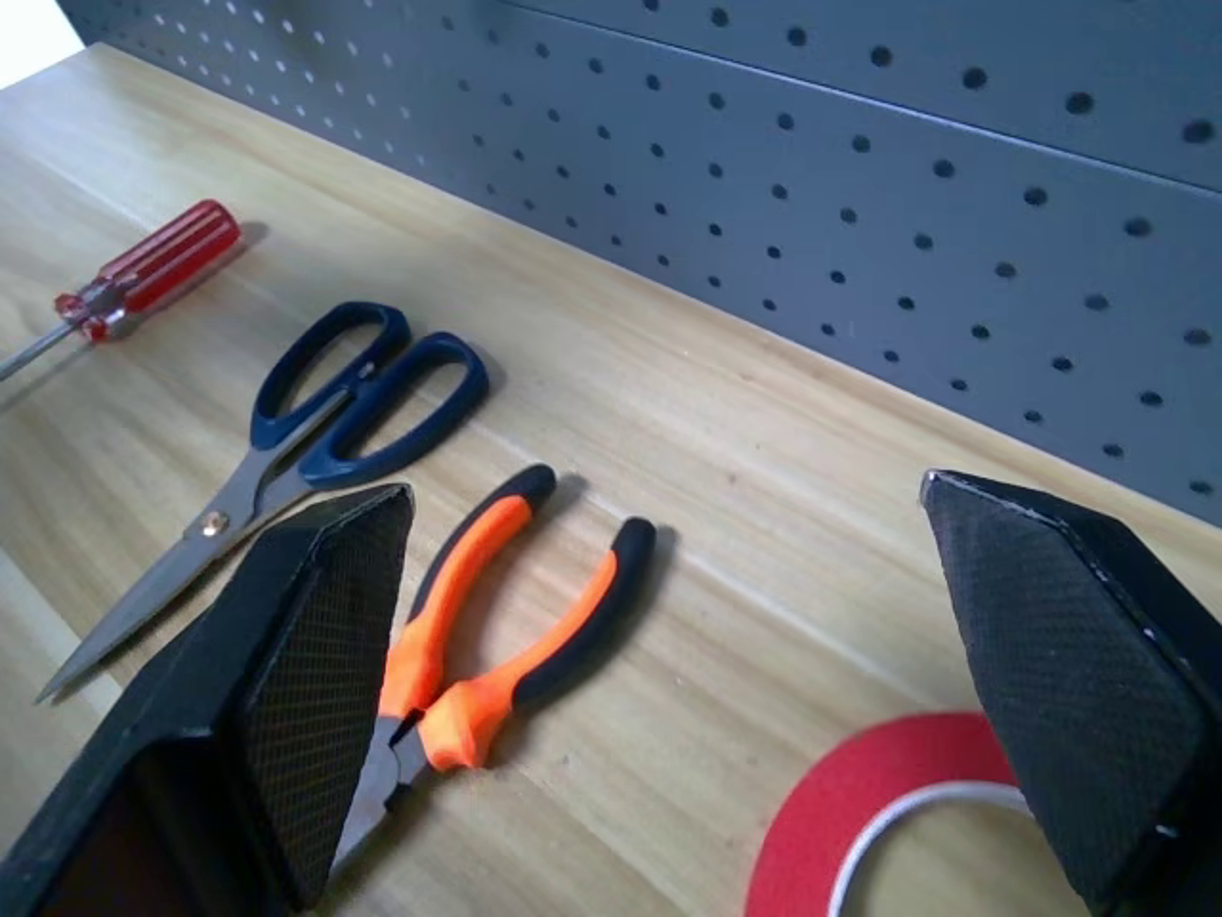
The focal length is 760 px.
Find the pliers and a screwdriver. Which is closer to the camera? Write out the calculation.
Pliers: at (426, 734), depth ~ 19.7 cm
Screwdriver: at (138, 281), depth ~ 33.5 cm
Compare the depths: 19.7 < 33.5
Answer: pliers
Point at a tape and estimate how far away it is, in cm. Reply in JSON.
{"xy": [902, 765], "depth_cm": 18.7}
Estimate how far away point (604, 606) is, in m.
0.22
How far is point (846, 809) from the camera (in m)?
0.18
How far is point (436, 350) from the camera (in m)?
0.29
